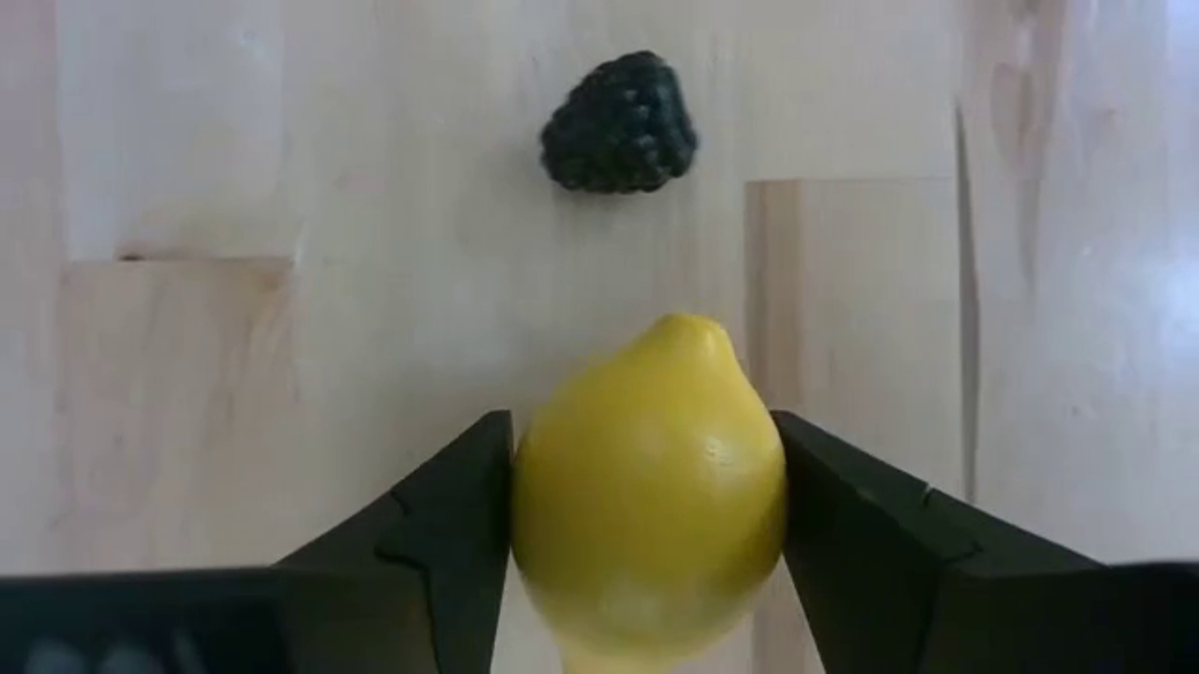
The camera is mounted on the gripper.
Between the blackberry at [619, 133] and the yellow lemon at [651, 476], the one that comes first in depth is the yellow lemon.
Width-wise, the blackberry at [619, 133] comes in at 1in.
The yellow lemon at [651, 476] lies at a distance from the blackberry at [619, 133] of about 2in.
